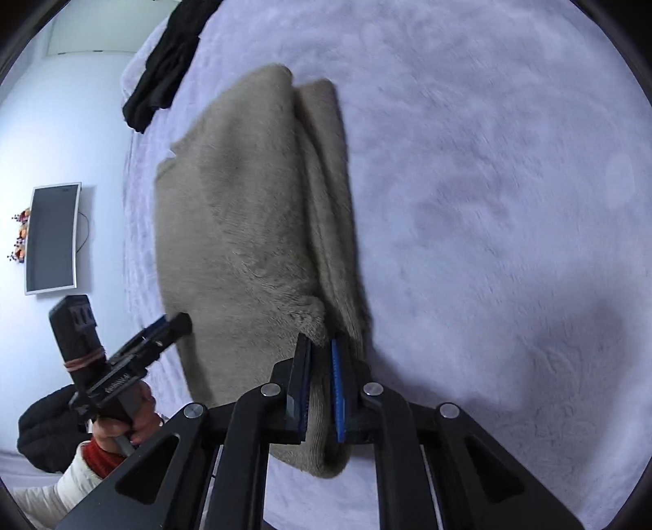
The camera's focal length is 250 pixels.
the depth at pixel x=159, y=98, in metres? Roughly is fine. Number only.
0.34

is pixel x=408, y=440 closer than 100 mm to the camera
Yes

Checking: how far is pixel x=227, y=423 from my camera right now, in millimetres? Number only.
67

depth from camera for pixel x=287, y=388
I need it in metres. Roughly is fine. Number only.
0.08

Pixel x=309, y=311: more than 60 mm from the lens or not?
Yes

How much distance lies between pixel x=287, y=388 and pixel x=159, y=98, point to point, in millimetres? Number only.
592

